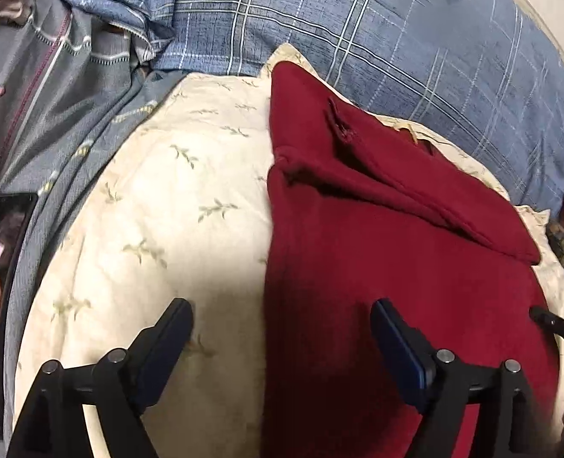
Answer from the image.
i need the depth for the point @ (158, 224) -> 13.0 centimetres.
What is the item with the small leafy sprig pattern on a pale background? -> It is a cream-coloured fabric item with a leaf print.
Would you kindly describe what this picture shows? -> Two pairs of black gripper fingers are visible in front of a folded dark red garment lying on a cream leaf-print fabric, with blue and grey patterned fabrics behind and beside it.
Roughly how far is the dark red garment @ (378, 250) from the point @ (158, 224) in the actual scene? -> 13.1 centimetres.
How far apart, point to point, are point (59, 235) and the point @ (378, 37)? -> 42.0 centimetres.
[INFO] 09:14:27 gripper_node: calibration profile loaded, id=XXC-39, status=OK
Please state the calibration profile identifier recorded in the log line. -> The identifier is XXC-39.
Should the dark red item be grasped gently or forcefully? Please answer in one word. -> Gently
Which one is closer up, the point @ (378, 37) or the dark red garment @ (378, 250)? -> The dark red garment.
